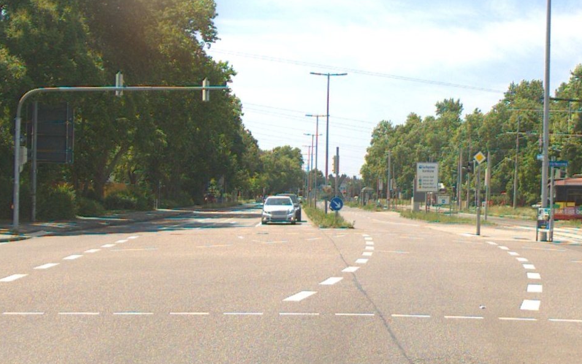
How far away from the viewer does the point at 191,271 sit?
1952 cm

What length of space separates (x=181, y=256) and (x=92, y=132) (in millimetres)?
42100

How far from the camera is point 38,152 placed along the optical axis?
156ft

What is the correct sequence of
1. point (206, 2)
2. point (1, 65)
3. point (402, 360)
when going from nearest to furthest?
point (402, 360) < point (1, 65) < point (206, 2)

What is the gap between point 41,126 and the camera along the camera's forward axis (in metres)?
47.6

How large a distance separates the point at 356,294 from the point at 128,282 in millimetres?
4327

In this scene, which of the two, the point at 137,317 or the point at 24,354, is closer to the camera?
the point at 24,354

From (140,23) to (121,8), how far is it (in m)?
4.73

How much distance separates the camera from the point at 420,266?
22.0m

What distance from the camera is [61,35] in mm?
45051

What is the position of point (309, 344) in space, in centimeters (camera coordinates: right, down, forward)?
(19, 158, 1007)

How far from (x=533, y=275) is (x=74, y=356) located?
12533mm

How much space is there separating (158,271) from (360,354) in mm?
10511

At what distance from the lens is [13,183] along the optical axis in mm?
43780

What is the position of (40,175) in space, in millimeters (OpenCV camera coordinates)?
(-13929, -365, 55662)

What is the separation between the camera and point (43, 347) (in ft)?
32.0

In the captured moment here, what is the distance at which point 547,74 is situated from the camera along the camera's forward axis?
38.7 m

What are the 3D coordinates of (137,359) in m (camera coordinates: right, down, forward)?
(-1.40, 1.55, 9.13)

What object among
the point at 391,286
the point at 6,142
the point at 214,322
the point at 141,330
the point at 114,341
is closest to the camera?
the point at 114,341

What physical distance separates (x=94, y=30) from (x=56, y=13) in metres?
7.59

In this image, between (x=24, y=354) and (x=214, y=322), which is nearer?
(x=24, y=354)

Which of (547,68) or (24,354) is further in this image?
(547,68)

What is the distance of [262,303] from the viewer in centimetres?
1371
